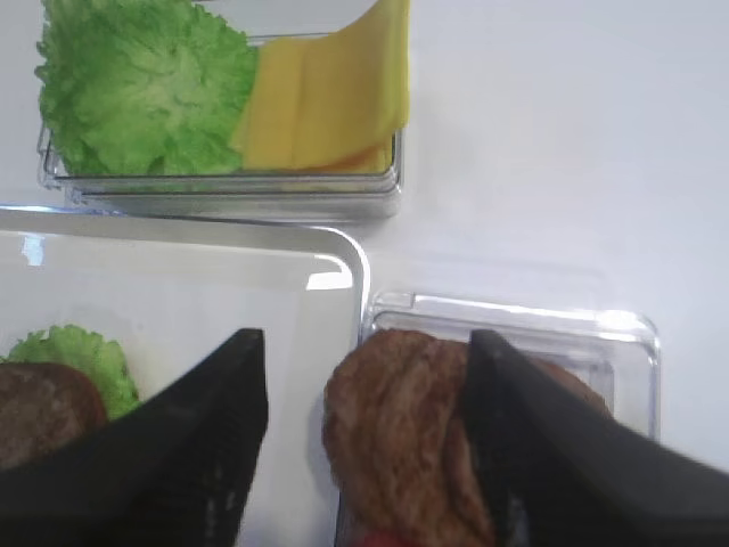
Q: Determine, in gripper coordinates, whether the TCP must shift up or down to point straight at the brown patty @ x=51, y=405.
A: down
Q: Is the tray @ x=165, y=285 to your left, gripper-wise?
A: Yes.
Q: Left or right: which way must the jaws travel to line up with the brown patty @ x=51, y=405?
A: left
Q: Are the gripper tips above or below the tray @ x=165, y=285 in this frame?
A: Below.
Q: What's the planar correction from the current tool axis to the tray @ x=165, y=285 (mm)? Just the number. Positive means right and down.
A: [-124, 71]
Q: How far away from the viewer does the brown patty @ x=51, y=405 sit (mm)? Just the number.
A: 291
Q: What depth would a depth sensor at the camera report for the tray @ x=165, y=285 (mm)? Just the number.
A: 348
